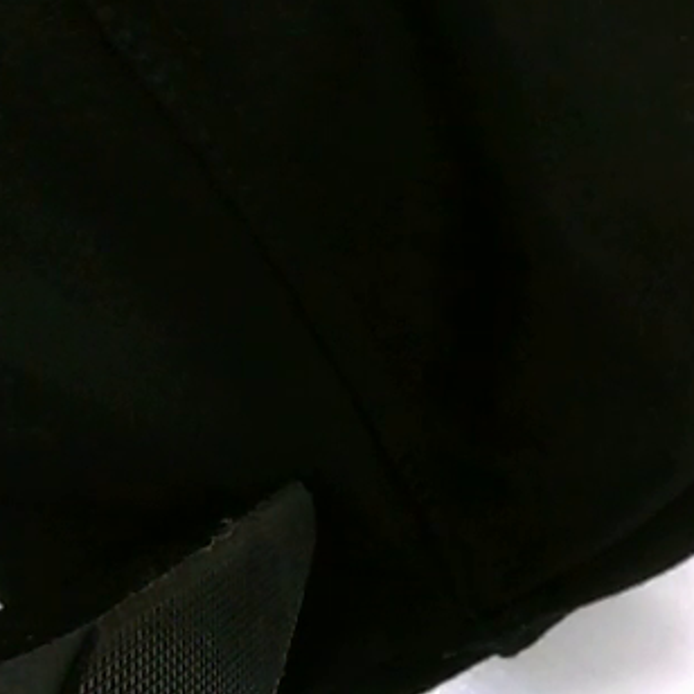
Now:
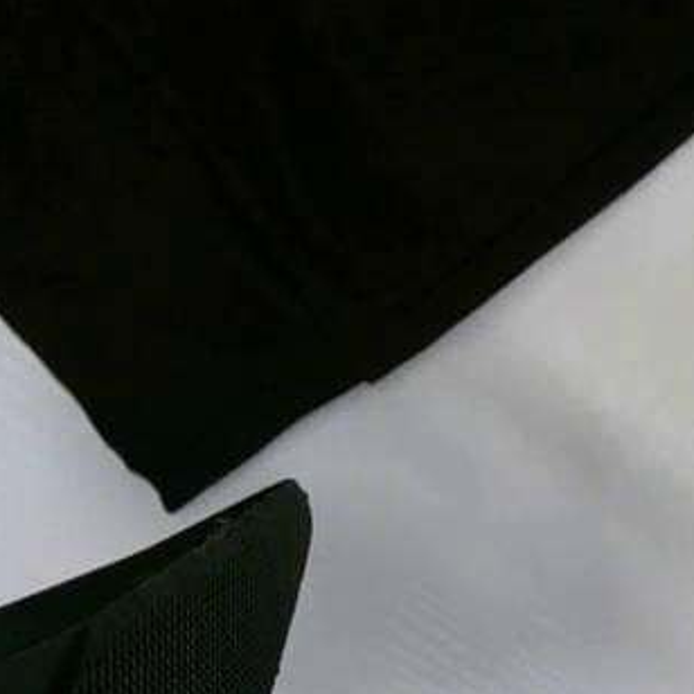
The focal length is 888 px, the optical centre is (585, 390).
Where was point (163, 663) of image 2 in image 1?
on the gripper
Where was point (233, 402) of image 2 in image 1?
[429, 631]
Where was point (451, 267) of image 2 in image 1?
out of view
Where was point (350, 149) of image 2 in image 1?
[628, 290]
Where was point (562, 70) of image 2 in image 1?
out of view
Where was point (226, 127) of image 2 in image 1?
[470, 258]
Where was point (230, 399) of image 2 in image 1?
[427, 629]
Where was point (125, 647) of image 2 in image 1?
on the gripper
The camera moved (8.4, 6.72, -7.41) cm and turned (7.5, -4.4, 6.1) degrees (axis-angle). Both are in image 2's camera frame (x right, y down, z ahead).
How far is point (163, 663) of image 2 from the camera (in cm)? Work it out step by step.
Match in image 1: it moves with the camera, so can't triangulate
Depth ≈ 9.8 cm
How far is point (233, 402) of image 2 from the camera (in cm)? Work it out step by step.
Match in image 1: (429, 631)
Lens distortion: small
Without the rotation = (429, 631) rotated by (-7.5, 4.4, -6.1) degrees = (527, 770)
Parallax in y = 770 − 402 = 368 px
Pixels from centre = 770 − 390 = 380 px
Depth = (focal length × move down − pixels from centre × move ahead) / parallax = (888 × 6.72 − 380 × (-7.41)) / 368 = (5967.36 − (-2815.8)) / 368 = 8783.16 / 368 = 23.9 cm
